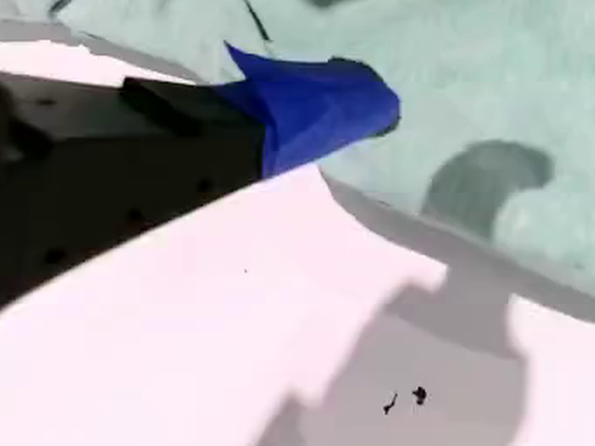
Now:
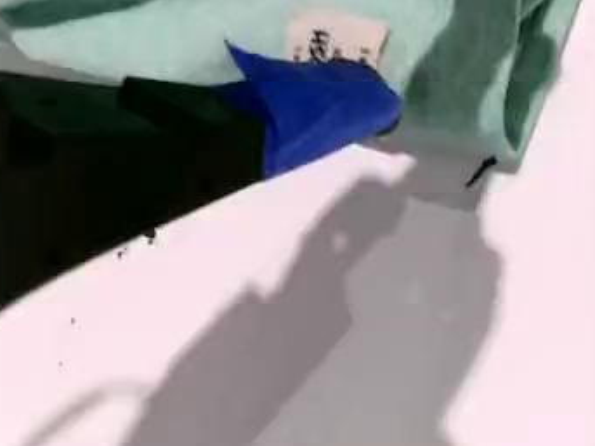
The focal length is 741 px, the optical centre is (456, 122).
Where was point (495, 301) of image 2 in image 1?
out of view
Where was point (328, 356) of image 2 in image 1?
out of view
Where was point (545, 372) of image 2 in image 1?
out of view
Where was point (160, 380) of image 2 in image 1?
out of view
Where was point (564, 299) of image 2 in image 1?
out of view
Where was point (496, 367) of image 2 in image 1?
out of view
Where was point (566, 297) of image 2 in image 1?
out of view
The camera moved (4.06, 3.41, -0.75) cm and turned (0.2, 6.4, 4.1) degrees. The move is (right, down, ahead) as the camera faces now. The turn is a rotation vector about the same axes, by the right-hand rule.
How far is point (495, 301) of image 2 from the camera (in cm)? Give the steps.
Match in image 1: out of view, so can't triangulate
Depth ≈ 12.0 cm
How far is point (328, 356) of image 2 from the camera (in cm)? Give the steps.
Match in image 1: out of view, so can't triangulate
Depth ≈ 12.6 cm
